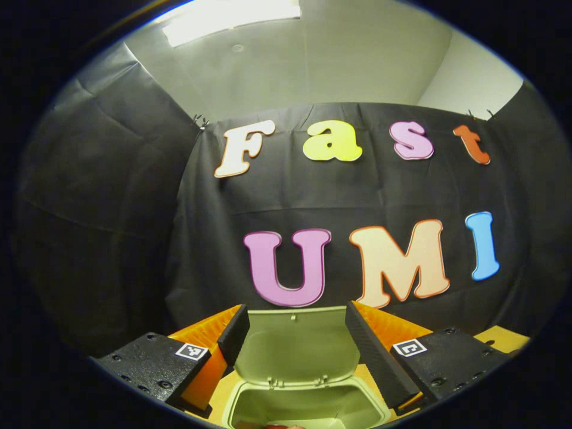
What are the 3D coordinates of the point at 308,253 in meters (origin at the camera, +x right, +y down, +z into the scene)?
(0.069, 0.135, 0.566)

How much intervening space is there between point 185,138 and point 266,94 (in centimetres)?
141.1

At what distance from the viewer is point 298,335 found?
188mm

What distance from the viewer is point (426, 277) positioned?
44.7cm

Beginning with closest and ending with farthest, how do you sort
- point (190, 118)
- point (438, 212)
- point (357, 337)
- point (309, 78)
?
point (357, 337) < point (438, 212) < point (190, 118) < point (309, 78)

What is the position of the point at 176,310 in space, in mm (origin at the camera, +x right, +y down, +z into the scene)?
(-481, 459, 622)

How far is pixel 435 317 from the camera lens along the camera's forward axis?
1.293 ft

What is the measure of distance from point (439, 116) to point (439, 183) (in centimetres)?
44.7

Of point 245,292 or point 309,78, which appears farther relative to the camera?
point 309,78

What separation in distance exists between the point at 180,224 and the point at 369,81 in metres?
2.15

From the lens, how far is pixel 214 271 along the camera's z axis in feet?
2.10

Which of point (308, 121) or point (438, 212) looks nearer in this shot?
point (438, 212)

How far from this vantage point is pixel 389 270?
0.49 m

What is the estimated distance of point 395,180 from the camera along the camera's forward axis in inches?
22.45

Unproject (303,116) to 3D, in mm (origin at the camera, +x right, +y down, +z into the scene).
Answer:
(71, -492, 738)

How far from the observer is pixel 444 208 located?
492 millimetres

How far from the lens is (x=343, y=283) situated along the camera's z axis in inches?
20.51

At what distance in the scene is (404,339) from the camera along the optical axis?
0.230 feet

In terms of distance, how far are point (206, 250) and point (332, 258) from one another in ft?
1.50

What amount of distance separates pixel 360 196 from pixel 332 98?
5.872 ft

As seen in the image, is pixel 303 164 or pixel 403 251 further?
pixel 303 164

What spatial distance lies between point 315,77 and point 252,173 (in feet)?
5.19

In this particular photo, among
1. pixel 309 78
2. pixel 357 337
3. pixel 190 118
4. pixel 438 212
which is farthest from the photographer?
pixel 309 78
